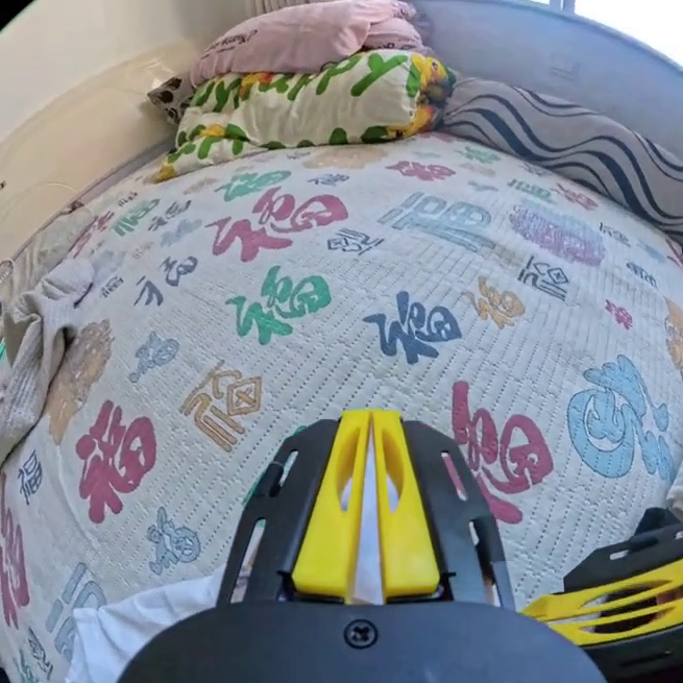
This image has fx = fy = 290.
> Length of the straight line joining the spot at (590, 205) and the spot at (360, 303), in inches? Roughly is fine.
~28 in
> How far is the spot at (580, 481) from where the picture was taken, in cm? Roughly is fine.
I'd say 19 cm.
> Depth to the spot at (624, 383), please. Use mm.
Roughly 249 mm from the viewpoint.
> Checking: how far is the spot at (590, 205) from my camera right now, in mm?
The spot at (590, 205) sits about 547 mm away.
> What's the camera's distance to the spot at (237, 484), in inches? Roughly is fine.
Estimated at 9 in.
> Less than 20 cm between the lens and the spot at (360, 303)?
No.
